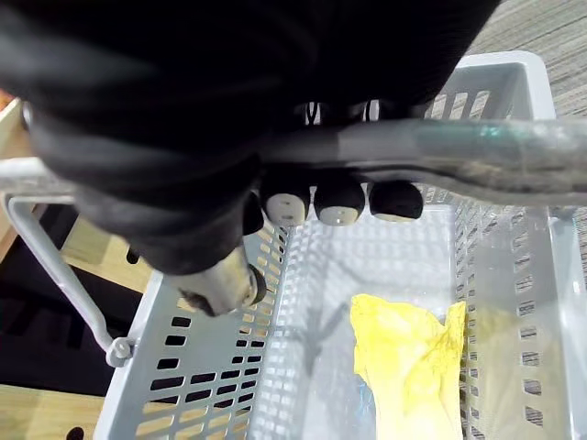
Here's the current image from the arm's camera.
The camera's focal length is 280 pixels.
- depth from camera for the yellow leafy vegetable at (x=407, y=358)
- 25.0 centimeters
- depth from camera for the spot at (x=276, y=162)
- 8.3 centimeters
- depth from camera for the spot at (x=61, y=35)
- 3.6 centimeters
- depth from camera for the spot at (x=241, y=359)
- 29.7 centimeters
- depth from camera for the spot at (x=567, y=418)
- 10.4 centimeters
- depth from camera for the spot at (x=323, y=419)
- 28.3 centimeters
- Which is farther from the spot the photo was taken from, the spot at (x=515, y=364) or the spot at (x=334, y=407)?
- the spot at (x=334, y=407)
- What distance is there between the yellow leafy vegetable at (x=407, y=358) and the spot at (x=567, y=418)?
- 15.2 centimeters
